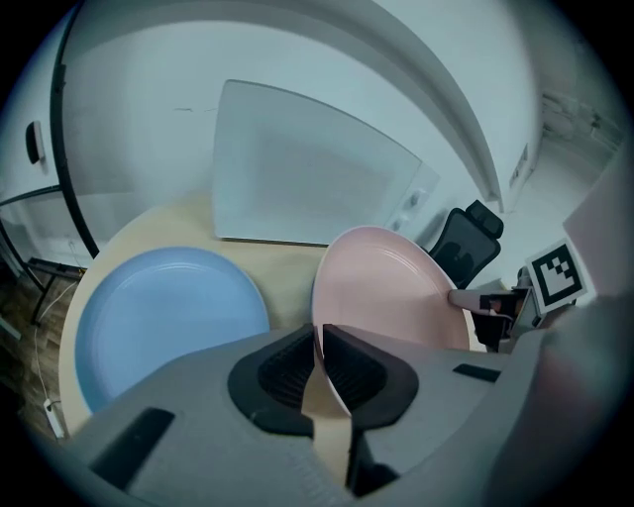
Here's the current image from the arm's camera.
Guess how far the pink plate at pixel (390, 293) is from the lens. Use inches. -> Around 6.7 in.
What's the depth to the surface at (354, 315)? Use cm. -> Around 14.2 cm.
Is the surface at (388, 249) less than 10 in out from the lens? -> Yes.
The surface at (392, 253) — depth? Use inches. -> Around 8.2 in.
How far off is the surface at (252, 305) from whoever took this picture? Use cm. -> Around 17.1 cm.
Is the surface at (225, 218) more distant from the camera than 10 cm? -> Yes.
